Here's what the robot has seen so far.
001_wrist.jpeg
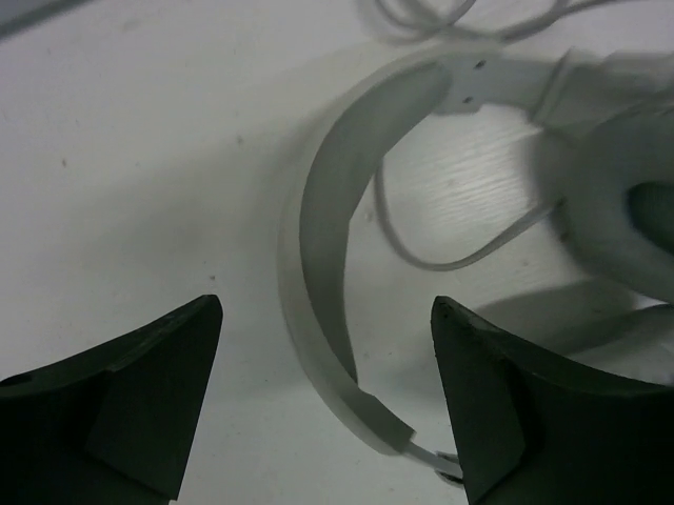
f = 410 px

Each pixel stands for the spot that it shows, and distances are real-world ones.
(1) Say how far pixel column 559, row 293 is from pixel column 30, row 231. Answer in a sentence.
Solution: The distance separating pixel column 559, row 293 and pixel column 30, row 231 is roughly 31.5 centimeters.
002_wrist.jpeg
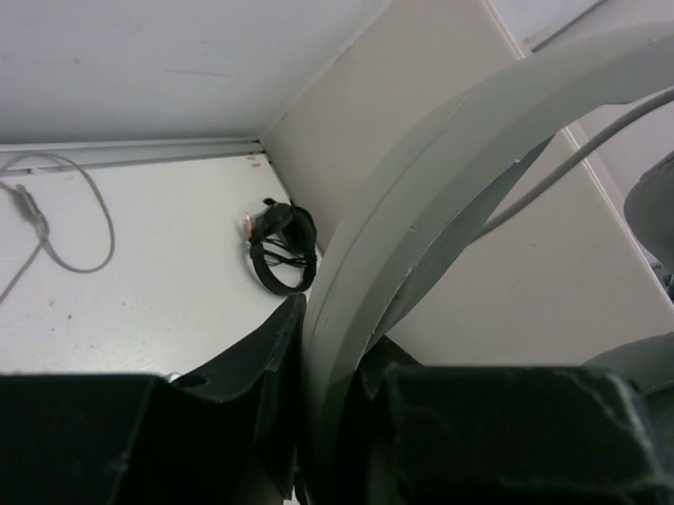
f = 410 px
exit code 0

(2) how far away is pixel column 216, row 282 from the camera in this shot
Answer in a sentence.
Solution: In camera coordinates, pixel column 216, row 282 has a depth of 71.2 centimeters.
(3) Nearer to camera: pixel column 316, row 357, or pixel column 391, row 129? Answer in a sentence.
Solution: For pixel column 316, row 357 versus pixel column 391, row 129, closer to the camera is pixel column 316, row 357.
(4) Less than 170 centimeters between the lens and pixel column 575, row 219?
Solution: Yes.
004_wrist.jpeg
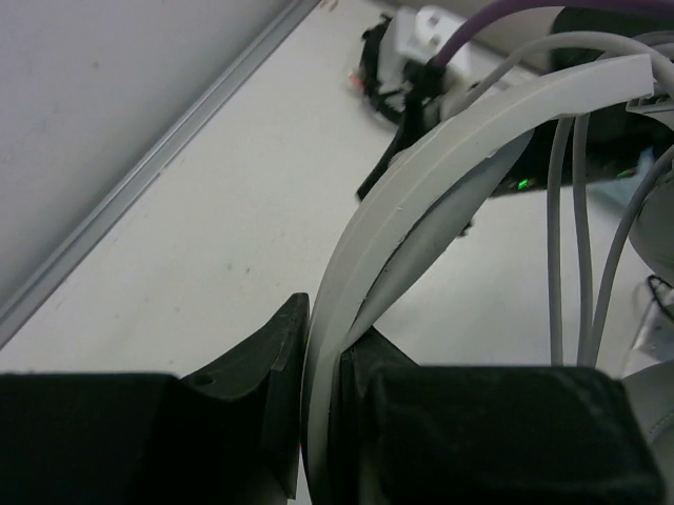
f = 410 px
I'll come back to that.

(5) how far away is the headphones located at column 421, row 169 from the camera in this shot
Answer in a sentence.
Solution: The headphones located at column 421, row 169 sit 8.8 centimeters from the camera.
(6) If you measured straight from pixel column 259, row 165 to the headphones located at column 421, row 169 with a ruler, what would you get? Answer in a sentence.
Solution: Measured in 3D, the distance from pixel column 259, row 165 to the headphones located at column 421, row 169 is 57.8 centimeters.
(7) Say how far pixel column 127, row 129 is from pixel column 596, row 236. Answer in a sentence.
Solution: The real-world distance between pixel column 127, row 129 and pixel column 596, row 236 is approximately 71.5 centimeters.
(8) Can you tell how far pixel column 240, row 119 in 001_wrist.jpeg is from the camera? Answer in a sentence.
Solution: The depth at pixel column 240, row 119 in 001_wrist.jpeg is 22.7 centimeters.
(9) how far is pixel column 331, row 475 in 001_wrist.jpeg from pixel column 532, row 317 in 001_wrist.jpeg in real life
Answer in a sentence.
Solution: The vector from pixel column 532, row 317 in 001_wrist.jpeg to pixel column 331, row 475 in 001_wrist.jpeg has a length of 15.7 centimeters.
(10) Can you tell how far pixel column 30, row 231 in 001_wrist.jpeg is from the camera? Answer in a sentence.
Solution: In camera coordinates, pixel column 30, row 231 in 001_wrist.jpeg has a depth of 24.9 centimeters.
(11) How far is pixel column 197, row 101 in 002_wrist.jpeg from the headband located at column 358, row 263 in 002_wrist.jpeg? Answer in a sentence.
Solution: The actual distance between pixel column 197, row 101 in 002_wrist.jpeg and the headband located at column 358, row 263 in 002_wrist.jpeg is close to 77.2 centimeters.
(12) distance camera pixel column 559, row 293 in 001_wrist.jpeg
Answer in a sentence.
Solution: The distance between the camera and pixel column 559, row 293 in 001_wrist.jpeg comes out to 22.8 centimeters.
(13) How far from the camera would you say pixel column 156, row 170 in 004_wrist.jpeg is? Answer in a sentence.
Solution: Seen from the camera, pixel column 156, row 170 in 004_wrist.jpeg lies at a depth of 63.9 centimeters.
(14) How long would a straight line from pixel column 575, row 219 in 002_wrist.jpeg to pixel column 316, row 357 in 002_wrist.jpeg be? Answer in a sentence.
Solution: The Euclidean distance from pixel column 575, row 219 in 002_wrist.jpeg to pixel column 316, row 357 in 002_wrist.jpeg measures 78.1 centimeters.
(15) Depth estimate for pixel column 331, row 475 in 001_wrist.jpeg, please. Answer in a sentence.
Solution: The range from the camera to pixel column 331, row 475 in 001_wrist.jpeg is 25.9 centimeters.
